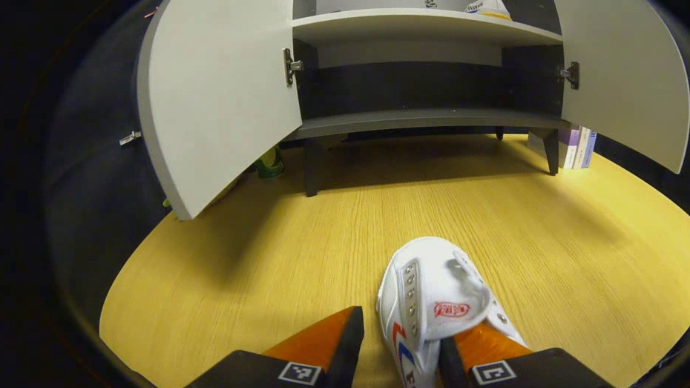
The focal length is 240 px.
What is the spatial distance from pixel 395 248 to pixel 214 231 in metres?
0.304

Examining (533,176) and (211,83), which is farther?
(533,176)

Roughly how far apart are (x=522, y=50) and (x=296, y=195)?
0.590 metres

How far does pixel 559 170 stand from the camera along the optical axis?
0.337 metres

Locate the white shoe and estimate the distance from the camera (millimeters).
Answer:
[433,321], 113 millimeters

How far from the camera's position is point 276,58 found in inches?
9.31

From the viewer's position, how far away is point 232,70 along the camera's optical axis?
0.161 m

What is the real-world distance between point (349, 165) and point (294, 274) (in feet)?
1.006

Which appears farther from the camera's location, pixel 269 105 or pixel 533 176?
pixel 533 176

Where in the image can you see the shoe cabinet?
[418,25]

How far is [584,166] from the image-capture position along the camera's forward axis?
1.051 ft

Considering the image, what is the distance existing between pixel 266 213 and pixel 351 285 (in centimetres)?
22.1

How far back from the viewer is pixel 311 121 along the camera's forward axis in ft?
1.220

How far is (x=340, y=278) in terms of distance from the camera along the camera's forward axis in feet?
0.776

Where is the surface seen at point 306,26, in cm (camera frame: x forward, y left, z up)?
(27.4, 7.8, 28.7)

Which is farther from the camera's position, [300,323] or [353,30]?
[353,30]

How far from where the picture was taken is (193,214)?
0.419 feet

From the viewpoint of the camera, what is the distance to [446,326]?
4.22 inches

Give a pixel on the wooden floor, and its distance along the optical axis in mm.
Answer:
[254, 256], 291 mm

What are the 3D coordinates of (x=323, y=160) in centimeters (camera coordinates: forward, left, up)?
(38.9, 3.6, 6.2)
